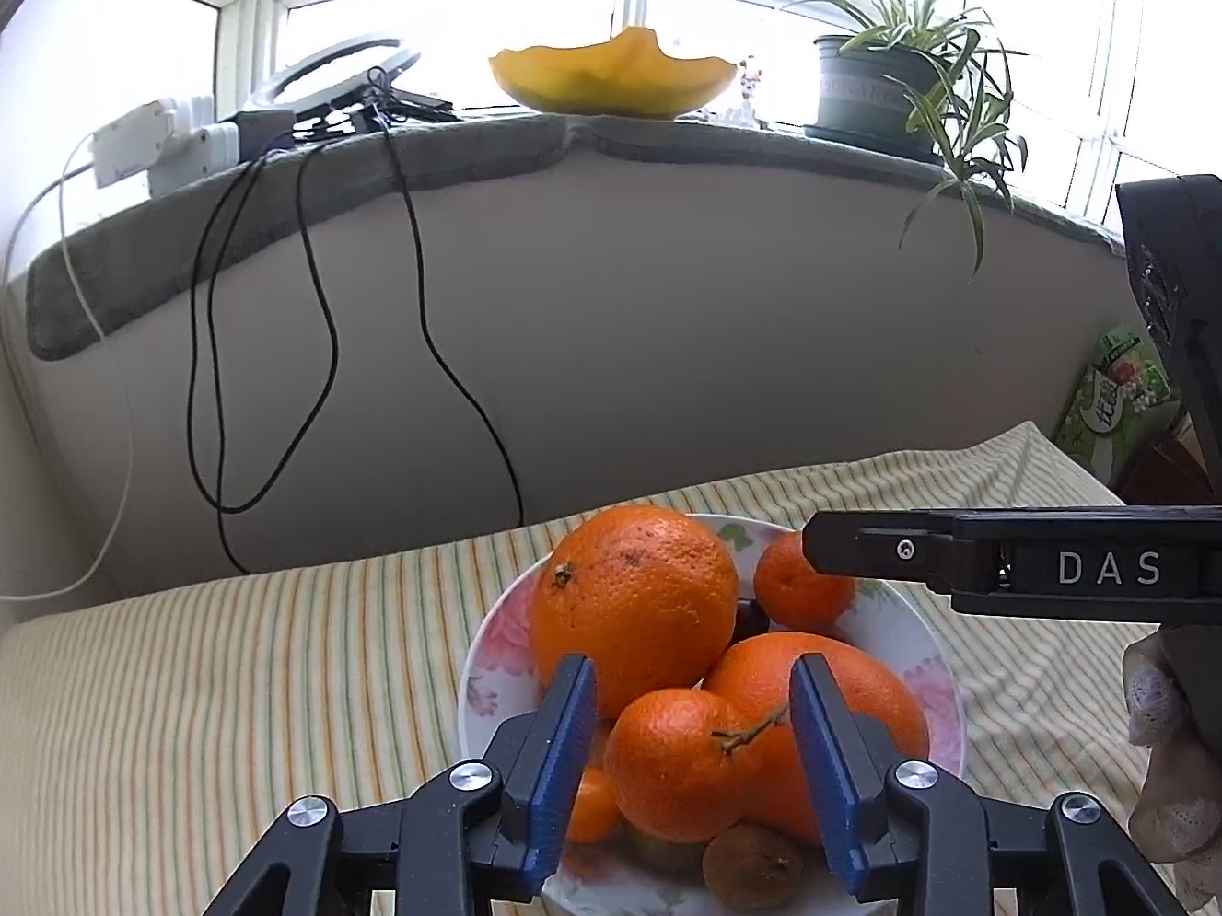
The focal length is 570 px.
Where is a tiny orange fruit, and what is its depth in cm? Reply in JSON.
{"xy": [798, 598], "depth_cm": 20.4}
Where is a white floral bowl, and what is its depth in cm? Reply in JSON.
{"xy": [599, 885], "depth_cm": 13.5}
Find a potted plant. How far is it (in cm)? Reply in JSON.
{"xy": [922, 70], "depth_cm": 31.1}
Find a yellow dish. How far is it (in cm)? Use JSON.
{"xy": [624, 75], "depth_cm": 26.8}
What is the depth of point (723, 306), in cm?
40.6
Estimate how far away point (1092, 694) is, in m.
0.226
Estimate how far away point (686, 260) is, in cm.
37.0
